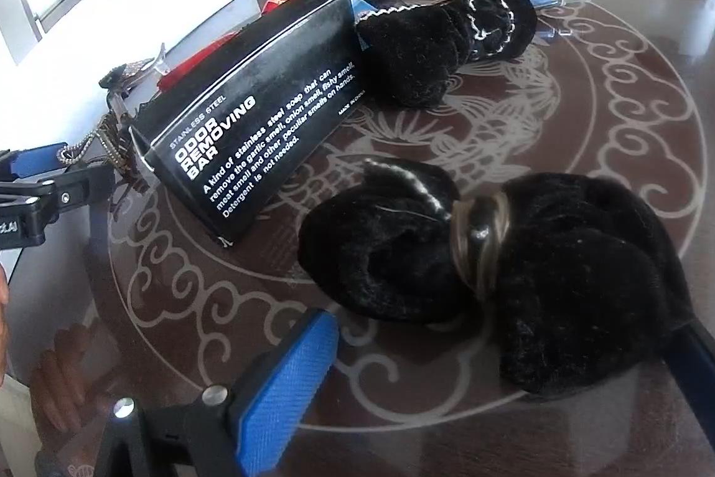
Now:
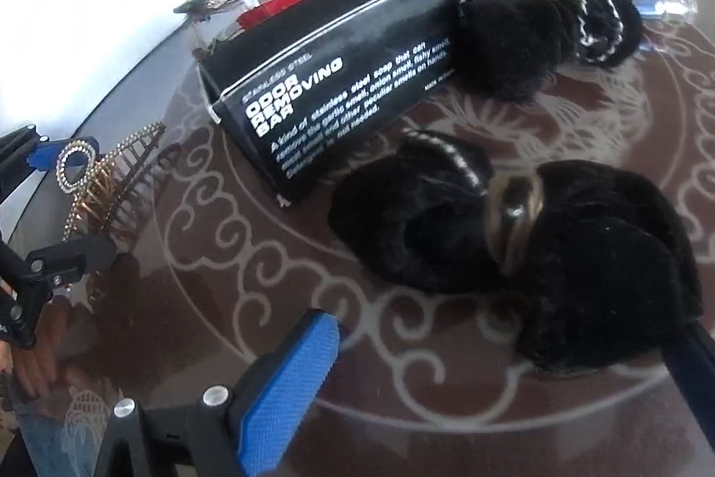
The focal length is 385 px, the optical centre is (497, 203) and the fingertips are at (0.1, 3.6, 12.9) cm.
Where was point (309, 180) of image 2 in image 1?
[247, 218]
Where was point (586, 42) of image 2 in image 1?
[480, 37]
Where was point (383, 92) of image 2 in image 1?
[299, 122]
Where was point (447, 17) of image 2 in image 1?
[347, 42]
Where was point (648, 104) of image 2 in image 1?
[556, 83]
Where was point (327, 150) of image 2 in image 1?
[257, 186]
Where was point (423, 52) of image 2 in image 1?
[330, 79]
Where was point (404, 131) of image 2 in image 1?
[330, 158]
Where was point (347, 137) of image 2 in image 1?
[273, 171]
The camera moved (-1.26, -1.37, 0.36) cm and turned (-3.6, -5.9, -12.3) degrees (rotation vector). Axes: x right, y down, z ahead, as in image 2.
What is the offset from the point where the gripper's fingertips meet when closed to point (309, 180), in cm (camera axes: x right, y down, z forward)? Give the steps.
In image 1: (247, 218)
Lens distortion: too large to triangulate
Depth by eye ≈ 13.5 cm
Right of the camera ≈ -7.2 cm
Down from the camera ≈ -0.9 cm
From the fingertips = (right, down, depth) - fingertips = (-7.2, -0.9, 13.5) - (0.1, 3.6, 12.9) = (-7.3, -4.5, 0.6) cm
Is that point where the fingertips would close? no
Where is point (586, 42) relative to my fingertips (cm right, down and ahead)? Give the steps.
In image 1: (480, 37)
Lens distortion: significant, but it mostly cancels in the depth
With the camera's turn undone = (480, 37) rotated by (3.6, 5.9, 12.3) degrees = (559, 11)
Shift in y = 11 - 42 = -31 px
Pixels from centre = 11 - 203 = -192 px
Depth = (focal length × move down - pixels from centre × move ahead) / shift = (385 × (-1.37) - (-192) × 0.36) / (-31) = (-527.45 - (-69.12)) / (-31) = -458.33 / (-31) = 14.8 cm
Right of the camera ≈ 3.7 cm
Down from the camera ≈ -6.7 cm
From the fingertips = (right, down, depth) - fingertips = (3.7, -6.7, 14.8) - (0.1, 3.6, 12.9) = (3.6, -10.3, 1.9) cm
Is that point where the fingertips would close? no
